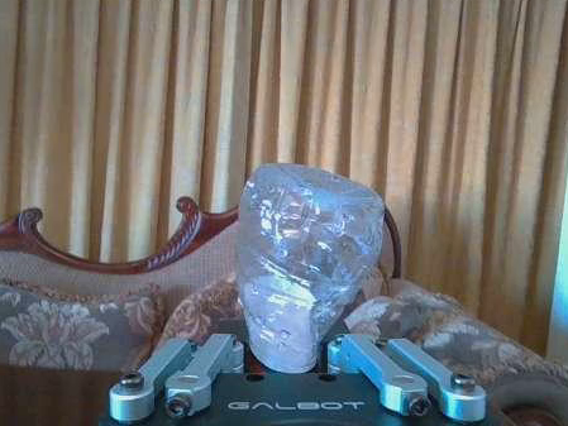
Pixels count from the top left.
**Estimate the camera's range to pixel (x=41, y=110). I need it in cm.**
221.2cm

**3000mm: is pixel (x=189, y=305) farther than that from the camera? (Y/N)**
N

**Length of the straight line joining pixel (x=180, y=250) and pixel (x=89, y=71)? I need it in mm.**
1024mm

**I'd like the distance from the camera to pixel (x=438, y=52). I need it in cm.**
241.0cm

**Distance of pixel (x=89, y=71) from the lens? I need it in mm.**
2220mm

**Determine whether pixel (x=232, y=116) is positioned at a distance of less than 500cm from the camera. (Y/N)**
Y

